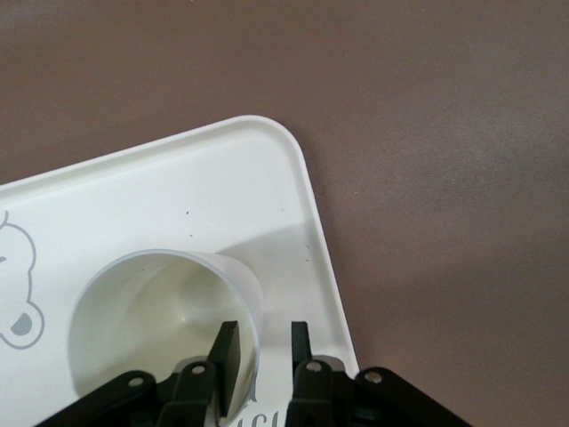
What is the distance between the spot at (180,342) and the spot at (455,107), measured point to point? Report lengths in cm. approx. 21.5 cm
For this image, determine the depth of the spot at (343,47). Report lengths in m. approx. 0.211 m
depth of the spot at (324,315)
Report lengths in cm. approx. 20.7 cm
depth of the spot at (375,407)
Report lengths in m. approx. 0.100 m
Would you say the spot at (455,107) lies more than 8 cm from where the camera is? yep
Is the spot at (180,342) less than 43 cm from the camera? yep
